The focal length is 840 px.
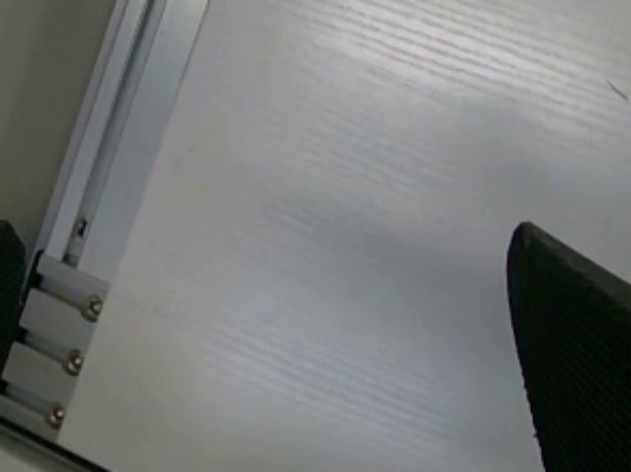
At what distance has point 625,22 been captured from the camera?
333 millimetres

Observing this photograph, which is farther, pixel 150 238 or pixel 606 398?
pixel 150 238

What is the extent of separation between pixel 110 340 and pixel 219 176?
0.313 feet

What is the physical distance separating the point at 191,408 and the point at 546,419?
290 millimetres

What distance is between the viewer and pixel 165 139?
38.1 centimetres

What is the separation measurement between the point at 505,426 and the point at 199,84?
198 mm

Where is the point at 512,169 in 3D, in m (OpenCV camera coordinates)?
(0.082, -0.028, 0.351)

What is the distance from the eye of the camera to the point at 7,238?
0.466 ft

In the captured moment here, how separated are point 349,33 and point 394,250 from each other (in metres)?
0.096

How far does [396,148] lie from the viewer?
14.17 inches

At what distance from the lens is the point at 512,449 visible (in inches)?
14.47

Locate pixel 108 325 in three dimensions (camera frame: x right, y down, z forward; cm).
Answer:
(-9.8, 4.1, 40.0)

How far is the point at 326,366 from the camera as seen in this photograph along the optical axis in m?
0.380

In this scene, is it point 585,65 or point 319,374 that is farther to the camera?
point 319,374

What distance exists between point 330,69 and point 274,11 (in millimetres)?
36

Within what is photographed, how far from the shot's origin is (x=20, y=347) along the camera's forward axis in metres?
0.422

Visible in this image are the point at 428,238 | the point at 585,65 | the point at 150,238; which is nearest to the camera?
the point at 585,65

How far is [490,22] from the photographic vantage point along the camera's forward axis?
344 mm

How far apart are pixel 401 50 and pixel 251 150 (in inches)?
3.13

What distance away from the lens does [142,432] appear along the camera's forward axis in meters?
0.403

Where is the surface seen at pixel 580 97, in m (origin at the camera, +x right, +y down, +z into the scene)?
(0.108, -0.057, 0.341)

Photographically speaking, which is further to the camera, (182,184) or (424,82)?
(182,184)

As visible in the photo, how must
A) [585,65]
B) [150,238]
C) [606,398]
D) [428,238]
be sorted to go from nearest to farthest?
[606,398]
[585,65]
[428,238]
[150,238]
